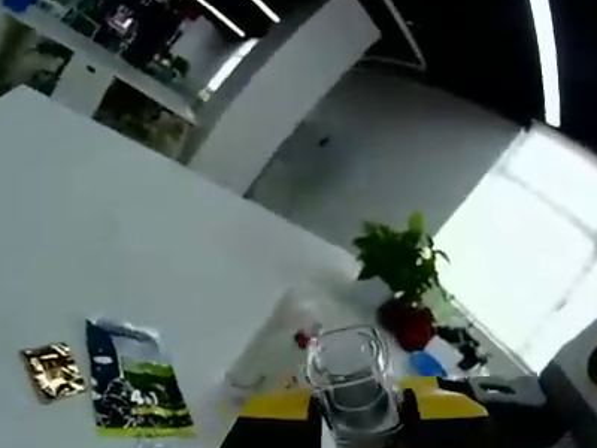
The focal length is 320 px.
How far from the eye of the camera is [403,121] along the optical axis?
2.940 m

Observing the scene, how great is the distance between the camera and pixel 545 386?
0.416 feet

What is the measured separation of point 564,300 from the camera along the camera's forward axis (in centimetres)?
157.9

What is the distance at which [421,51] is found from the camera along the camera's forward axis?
2.694 meters

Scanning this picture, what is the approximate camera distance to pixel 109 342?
0.310 metres

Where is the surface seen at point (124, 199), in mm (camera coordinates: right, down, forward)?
(-387, -62, 622)

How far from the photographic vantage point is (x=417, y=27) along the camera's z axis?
256.4cm

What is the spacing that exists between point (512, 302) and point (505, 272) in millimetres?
236

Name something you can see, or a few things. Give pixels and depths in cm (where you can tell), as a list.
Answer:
- white table (24,215)
- potted plant (402,272): 100.2 cm
- blue-green packet (136,380): 29.5 cm
- gold sachet (54,369)
- clear bottle (355,394)

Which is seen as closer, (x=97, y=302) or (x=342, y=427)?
(x=342, y=427)

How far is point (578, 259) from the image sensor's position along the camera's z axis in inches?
62.70

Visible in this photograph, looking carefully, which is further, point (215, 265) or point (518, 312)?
point (518, 312)

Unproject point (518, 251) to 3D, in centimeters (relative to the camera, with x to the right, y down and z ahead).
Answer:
(161.8, 17.6, 192.4)

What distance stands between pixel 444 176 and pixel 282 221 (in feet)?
5.755

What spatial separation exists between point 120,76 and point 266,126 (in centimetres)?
146.6

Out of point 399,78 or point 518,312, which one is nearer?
point 518,312

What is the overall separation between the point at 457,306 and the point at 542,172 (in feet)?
4.330

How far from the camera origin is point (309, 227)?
10.570 feet
